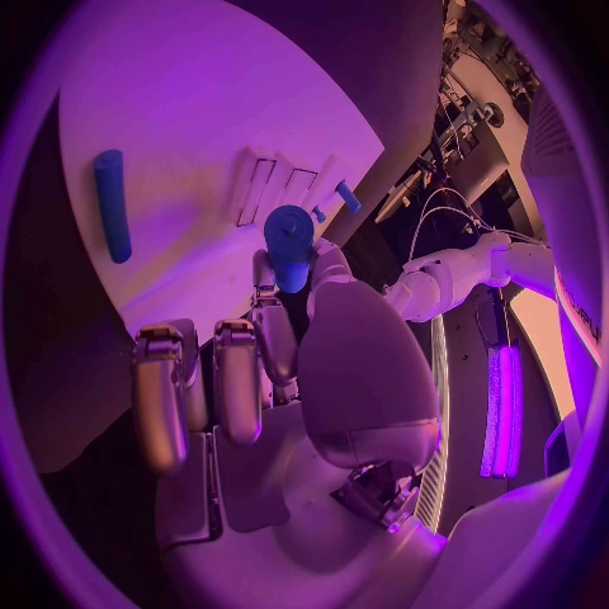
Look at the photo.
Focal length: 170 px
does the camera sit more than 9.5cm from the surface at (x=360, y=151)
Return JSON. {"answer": true}
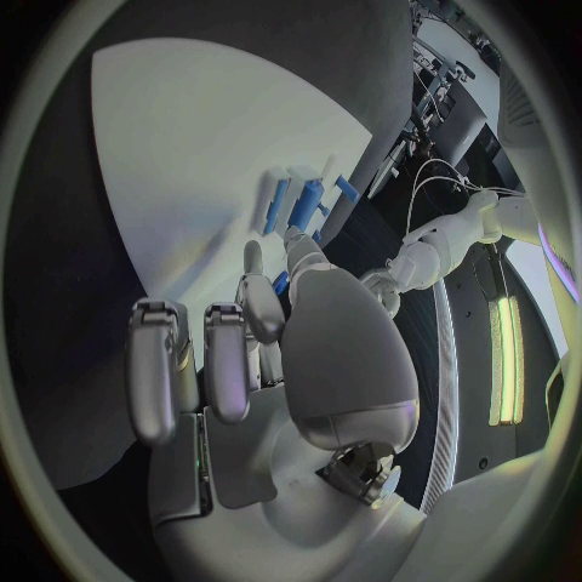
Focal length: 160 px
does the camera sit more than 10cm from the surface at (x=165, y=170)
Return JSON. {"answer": false}
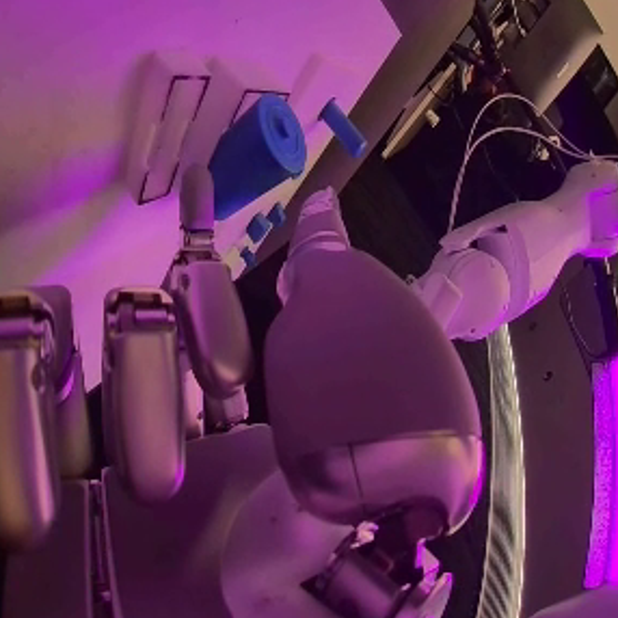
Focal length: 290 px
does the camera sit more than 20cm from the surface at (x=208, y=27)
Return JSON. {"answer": false}
